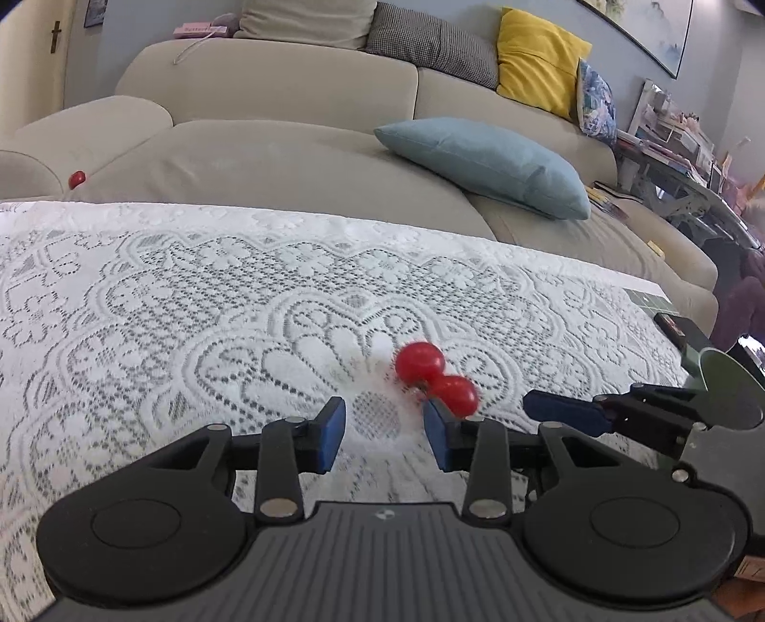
### A point one quarter of the way from the round red fruit at pixel [420, 361] toward the dark phone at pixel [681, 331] lies on which side of the round red fruit at pixel [420, 361], left or right?
Right

### If a robot sorting these two by position mixed up its rule and ordered them left-to-right instead of right-to-left, which comes first, the dark phone or the round red fruit at pixel [420, 361]?
The round red fruit

### Does the round red fruit at pixel [420, 361] fall short of being as far from the camera as the dark phone?
Yes

### Claim one: the round red fruit at pixel [420, 361] is bigger than the light blue cushion at pixel [495, 162]. Claim two: the light blue cushion at pixel [495, 162] is bigger than the round red fruit at pixel [420, 361]. Which claim is false, claim two or claim one?
Claim one

### Would you advise leaving a bigger empty area for the light blue cushion at pixel [495, 162] than for the round red fruit at pixel [420, 361] on a desk?
Yes

